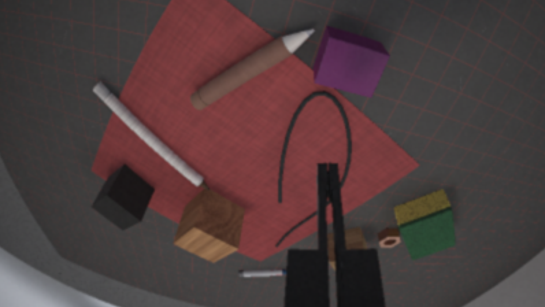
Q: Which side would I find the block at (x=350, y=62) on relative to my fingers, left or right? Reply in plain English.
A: Compared with the jaws, the block at (x=350, y=62) is off to the right.
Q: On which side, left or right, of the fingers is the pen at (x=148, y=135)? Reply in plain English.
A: Compared with the jaws, the pen at (x=148, y=135) is off to the left.
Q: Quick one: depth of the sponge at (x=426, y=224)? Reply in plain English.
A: The sponge at (x=426, y=224) lies at roughly 27.1 centimetres from the camera.
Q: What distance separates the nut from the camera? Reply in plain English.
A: The nut has a depth from the camera of 31.6 centimetres.
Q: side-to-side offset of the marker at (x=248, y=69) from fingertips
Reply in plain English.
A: The lateral move that lines the hand up with the marker at (x=248, y=69) is 5.0 centimetres to the left.
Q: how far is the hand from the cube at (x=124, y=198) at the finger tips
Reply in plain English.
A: The distance from the fingertips to the cube at (x=124, y=198) is 22.3 centimetres.
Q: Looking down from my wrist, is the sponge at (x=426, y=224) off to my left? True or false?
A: false
